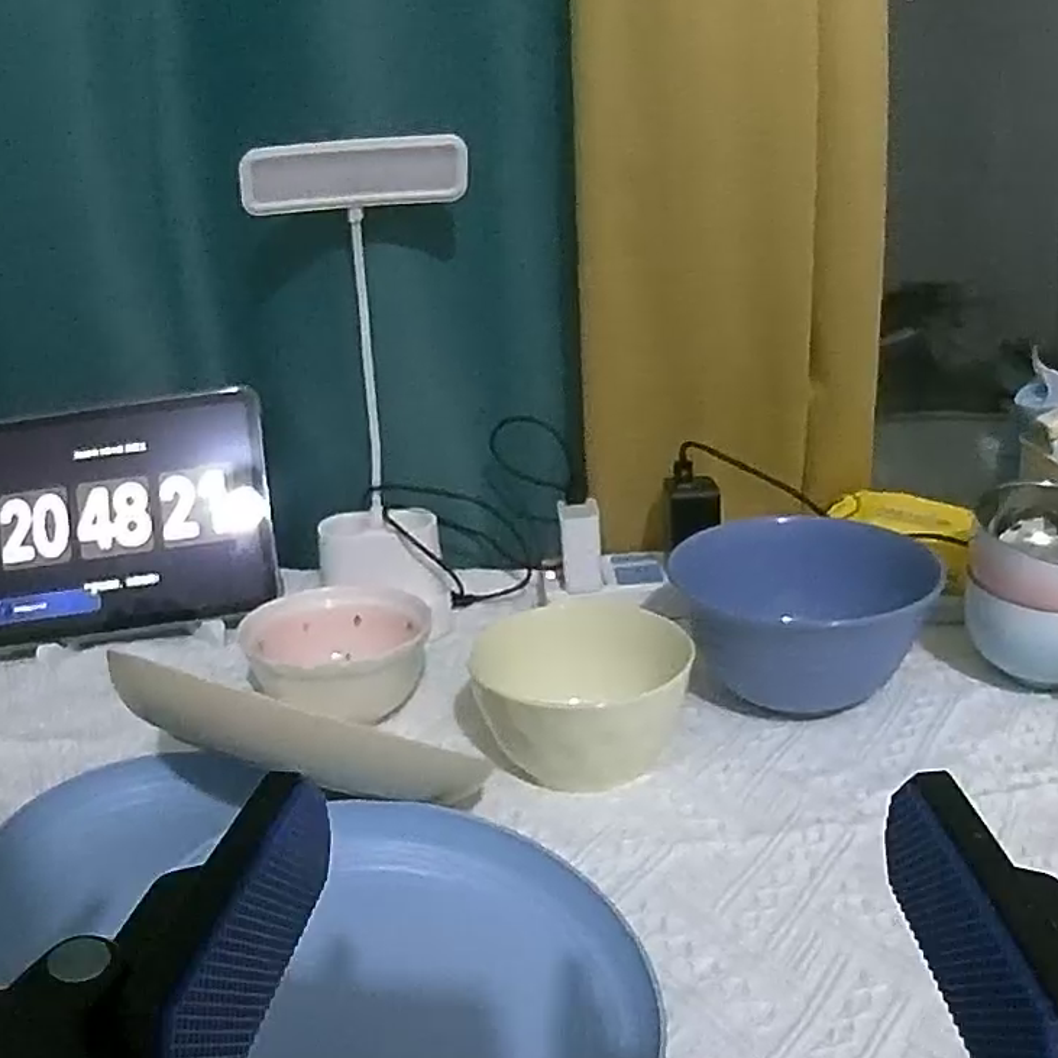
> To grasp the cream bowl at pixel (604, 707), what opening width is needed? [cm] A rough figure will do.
10 cm
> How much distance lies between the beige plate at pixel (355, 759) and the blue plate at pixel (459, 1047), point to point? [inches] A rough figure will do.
5 in
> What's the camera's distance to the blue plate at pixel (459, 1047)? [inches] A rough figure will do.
11 in
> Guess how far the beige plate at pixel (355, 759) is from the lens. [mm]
336 mm
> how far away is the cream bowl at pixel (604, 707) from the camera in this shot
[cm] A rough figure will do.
42 cm
